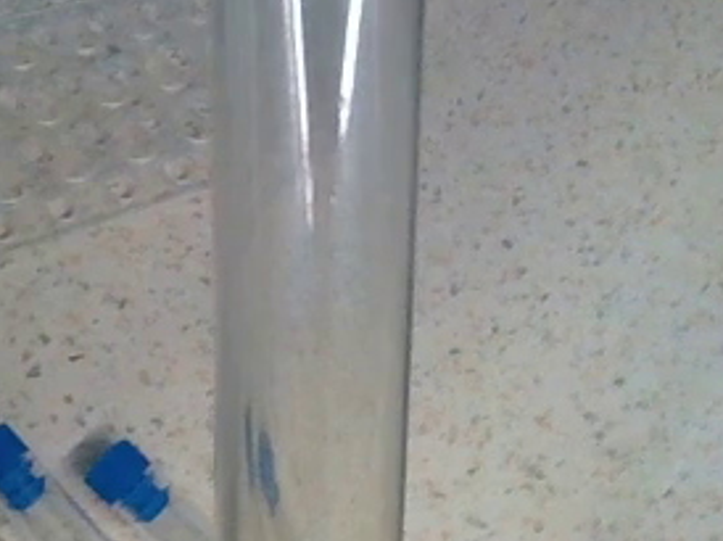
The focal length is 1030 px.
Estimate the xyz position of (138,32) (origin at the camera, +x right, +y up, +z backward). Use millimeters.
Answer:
(-74, 78, -332)

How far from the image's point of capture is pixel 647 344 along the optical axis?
0.351 m

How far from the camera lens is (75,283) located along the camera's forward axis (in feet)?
0.948

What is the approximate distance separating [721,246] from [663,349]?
0.179ft

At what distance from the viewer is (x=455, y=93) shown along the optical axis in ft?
1.212

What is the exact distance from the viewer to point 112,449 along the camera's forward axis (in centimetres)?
26.2

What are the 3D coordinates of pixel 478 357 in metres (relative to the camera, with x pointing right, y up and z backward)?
(0.036, -0.027, -0.326)

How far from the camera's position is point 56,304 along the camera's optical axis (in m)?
0.285

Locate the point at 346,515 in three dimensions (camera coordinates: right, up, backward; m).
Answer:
(-0.001, -0.018, -0.076)

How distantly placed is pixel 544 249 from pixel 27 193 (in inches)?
6.72

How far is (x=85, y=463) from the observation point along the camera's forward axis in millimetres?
270

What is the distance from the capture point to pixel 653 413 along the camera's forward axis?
1.115ft

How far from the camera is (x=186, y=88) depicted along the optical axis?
12.96 inches

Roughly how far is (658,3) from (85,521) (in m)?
0.309

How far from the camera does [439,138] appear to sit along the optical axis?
0.358 metres

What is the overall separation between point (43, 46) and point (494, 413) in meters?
0.182

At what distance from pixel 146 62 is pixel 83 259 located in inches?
2.92

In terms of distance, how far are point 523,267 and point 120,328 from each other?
137mm
